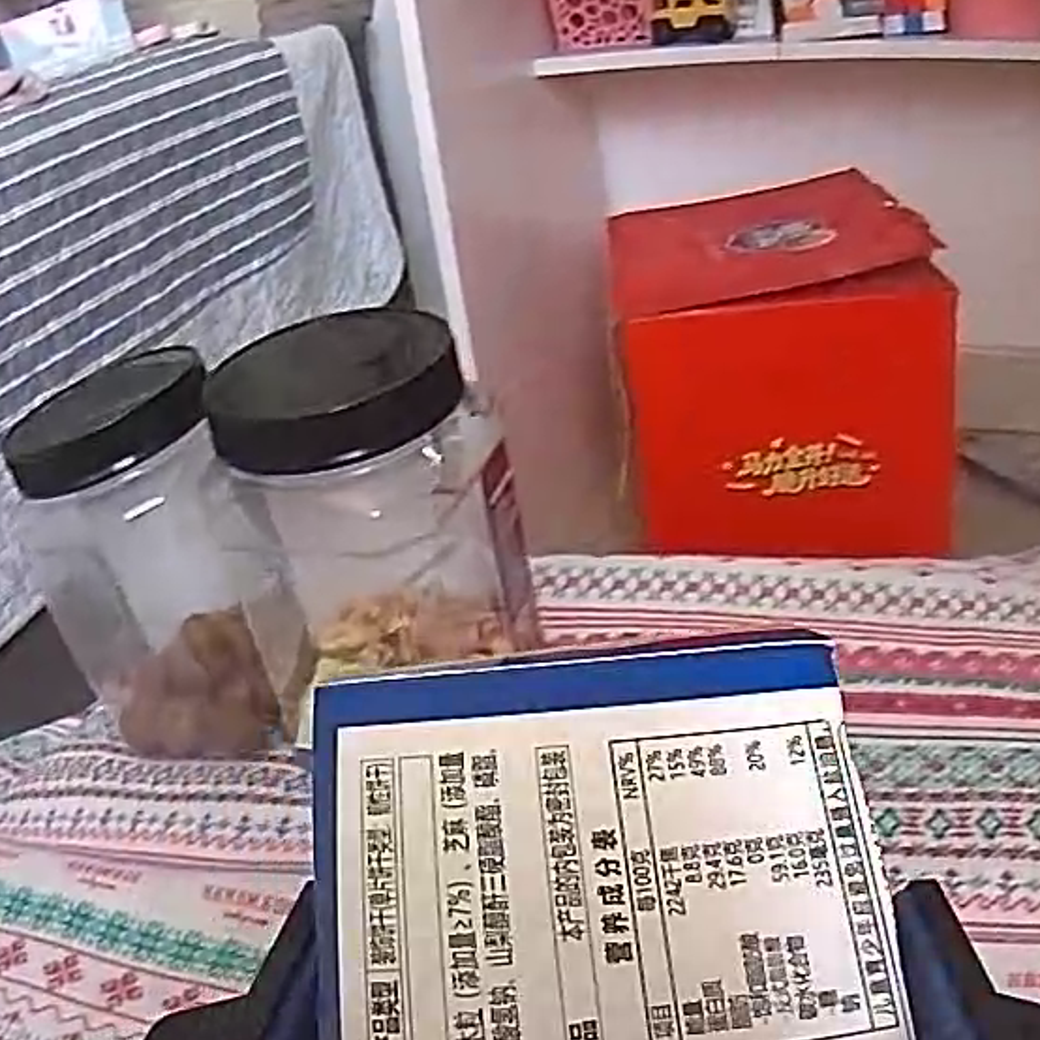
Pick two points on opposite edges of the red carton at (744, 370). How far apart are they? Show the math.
Real size ≈ 25.3 cm
Edge pixels: (622, 378), (954, 358)
Size in pixels = √((954 - 622)² + (378 - 358)²) = 333 px
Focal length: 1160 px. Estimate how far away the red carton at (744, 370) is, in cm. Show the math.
Distance from the camera = focal length × real size / size in pixels = 1160 × 25.3 / 333 = 88.1 cm
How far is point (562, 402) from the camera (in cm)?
105.8
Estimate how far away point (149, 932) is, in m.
0.398
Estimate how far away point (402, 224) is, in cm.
115.2
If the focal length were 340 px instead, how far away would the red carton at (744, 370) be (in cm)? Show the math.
Distance from the camera = focal length × real size / size in pixels = 340 × 25.3 / 333 = 25.8 cm
